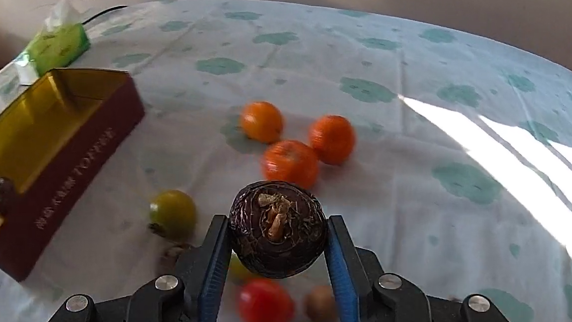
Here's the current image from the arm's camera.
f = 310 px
Prompt: Work out which of the dark brown fruit at 278,224 and the red tomato is closer to the camera.
Response: The dark brown fruit

Prompt: how far is the dark brown fruit at 278,224 from the cloth at 493,174 in real life
Response: 9.5 inches

Prompt: Not the length, the width: how wide is the dark brown fruit at 278,224?
Response: 1.4 inches

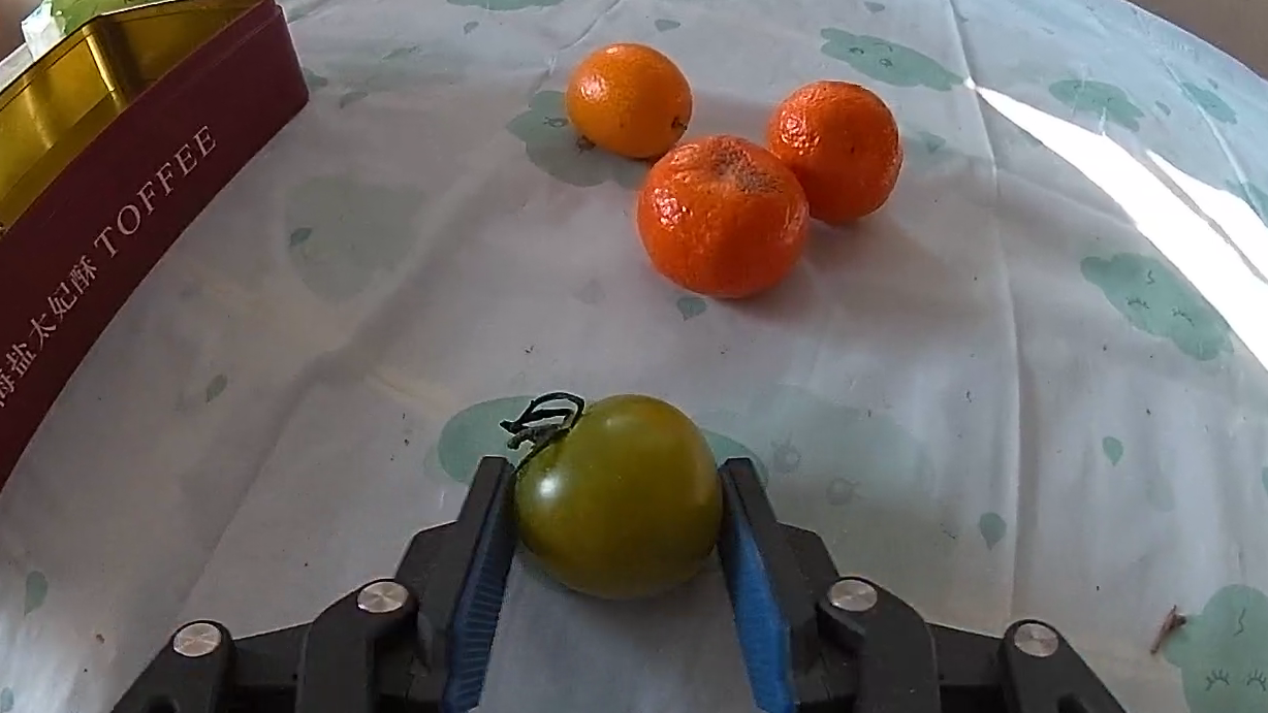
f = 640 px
Prompt: Not the length, the width: how wide is the green fruit at 620,498?
Response: 1.4 inches

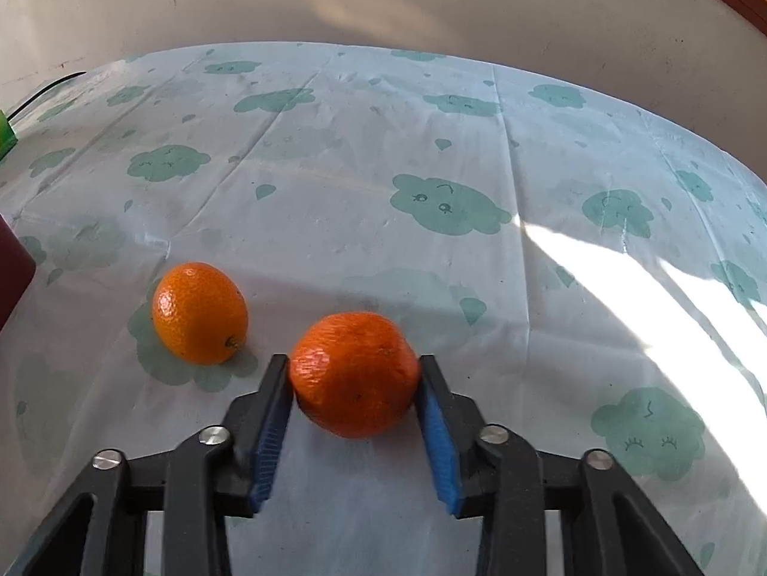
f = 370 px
Prompt: Not the length, the width: how wide is the orange at 355,370?
Response: 1.4 inches

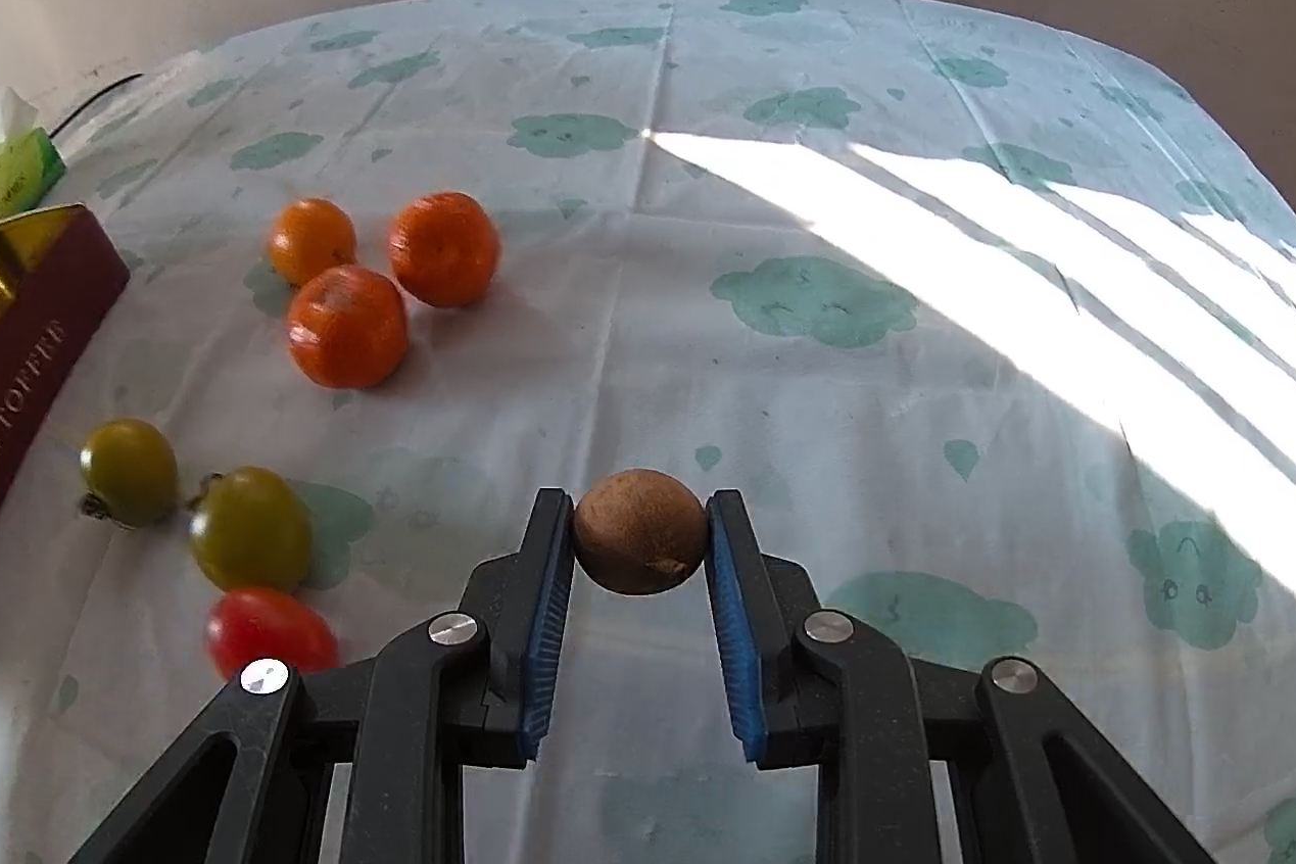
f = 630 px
Prompt: Not the length, the width: how wide is the small tan round fruit at 637,523?
Response: 0.9 inches

